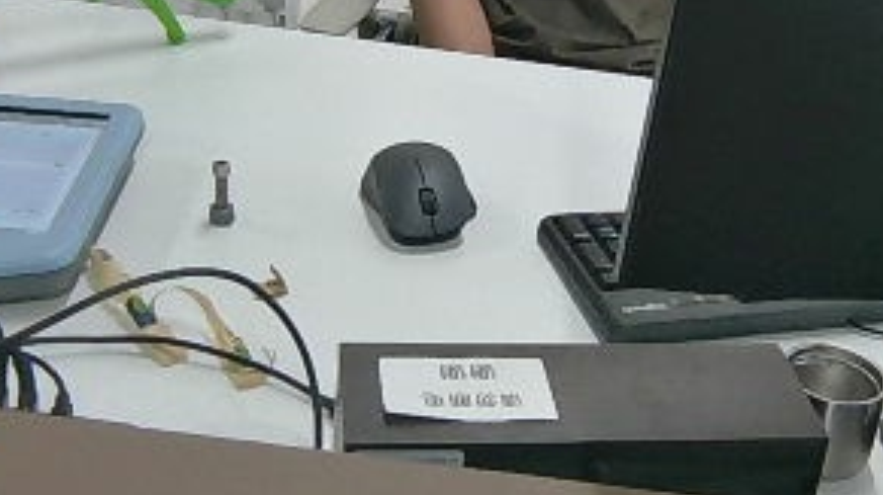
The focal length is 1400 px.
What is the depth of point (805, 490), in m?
0.672
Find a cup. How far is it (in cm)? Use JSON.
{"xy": [842, 381], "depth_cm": 75.8}
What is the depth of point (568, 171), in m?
1.033
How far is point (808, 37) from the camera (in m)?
0.579
